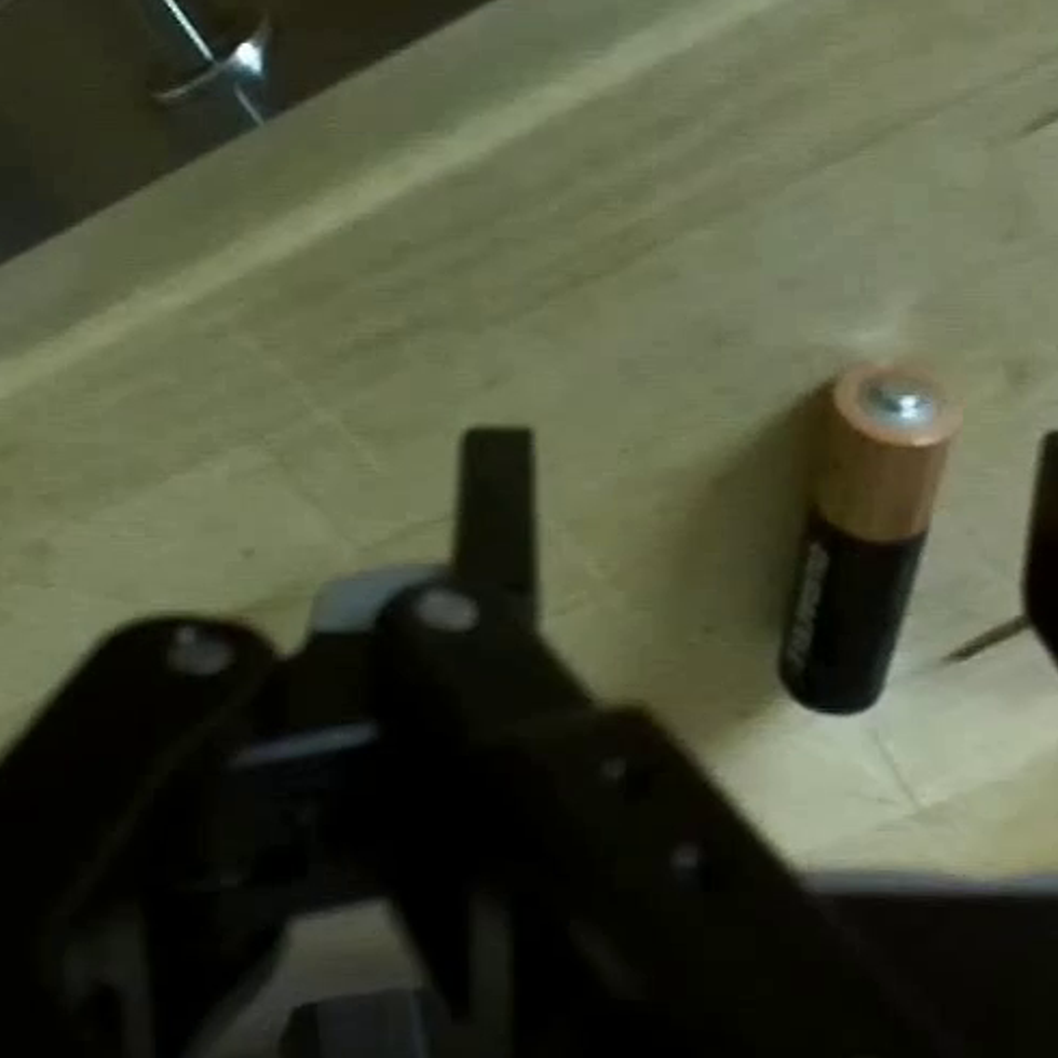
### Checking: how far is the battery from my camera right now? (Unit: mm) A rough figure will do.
The camera is 178 mm from the battery.

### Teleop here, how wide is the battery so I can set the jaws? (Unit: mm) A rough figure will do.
Probably around 13 mm.

